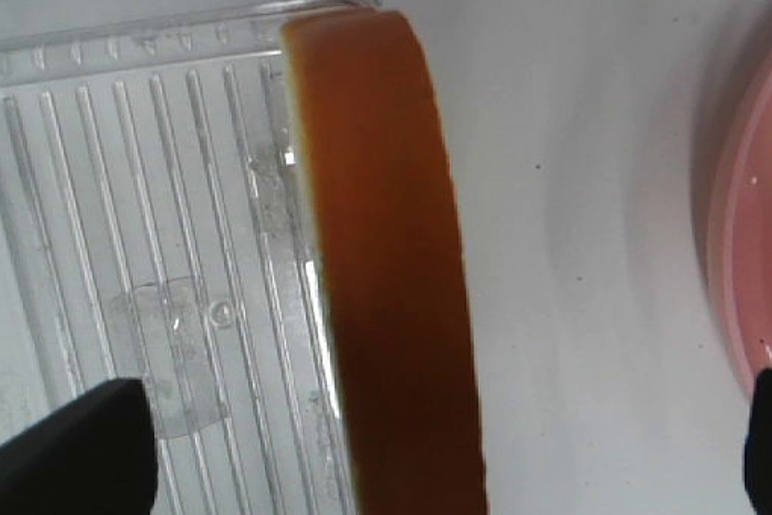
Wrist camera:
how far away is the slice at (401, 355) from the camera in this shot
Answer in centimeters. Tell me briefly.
Maybe 10.6 cm.
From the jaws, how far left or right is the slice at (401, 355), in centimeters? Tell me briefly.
Best guess: 0.7 cm left.
